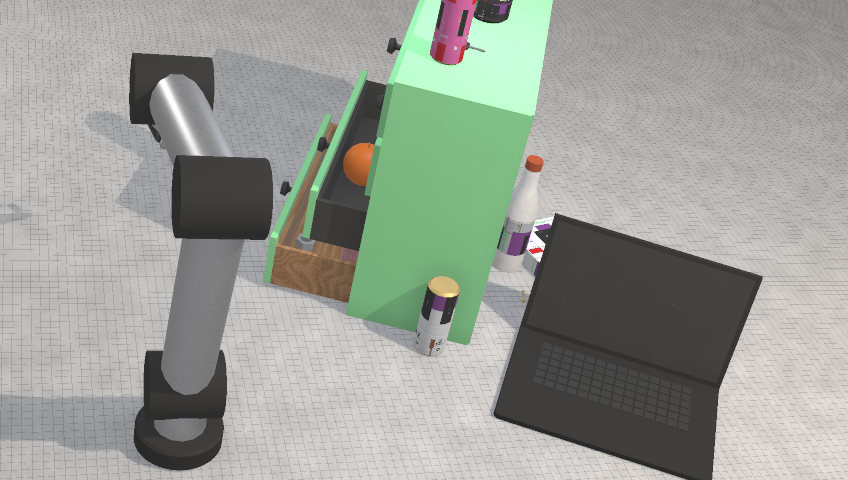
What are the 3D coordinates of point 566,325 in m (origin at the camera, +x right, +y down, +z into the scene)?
(0.246, 0.147, 2.171)

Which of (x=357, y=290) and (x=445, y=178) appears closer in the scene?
(x=445, y=178)

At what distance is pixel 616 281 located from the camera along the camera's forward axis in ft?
6.97

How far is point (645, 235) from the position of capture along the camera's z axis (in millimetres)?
2532

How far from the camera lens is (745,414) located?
2135mm

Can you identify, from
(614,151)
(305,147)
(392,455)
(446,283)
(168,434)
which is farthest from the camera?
(614,151)

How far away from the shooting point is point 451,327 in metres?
2.12

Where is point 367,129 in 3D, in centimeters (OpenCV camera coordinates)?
(-10.8, -21.1, 240.7)

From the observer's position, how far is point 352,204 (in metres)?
2.19

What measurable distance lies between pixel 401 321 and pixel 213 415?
465 millimetres

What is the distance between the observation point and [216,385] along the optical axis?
5.693 ft

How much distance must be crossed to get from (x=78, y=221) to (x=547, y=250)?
2.686ft

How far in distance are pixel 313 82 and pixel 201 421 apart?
116.2cm

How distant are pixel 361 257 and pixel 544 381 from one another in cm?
36.5

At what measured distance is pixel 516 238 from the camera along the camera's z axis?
2.29 metres

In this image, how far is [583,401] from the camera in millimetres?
2060

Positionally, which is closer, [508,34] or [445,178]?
[445,178]
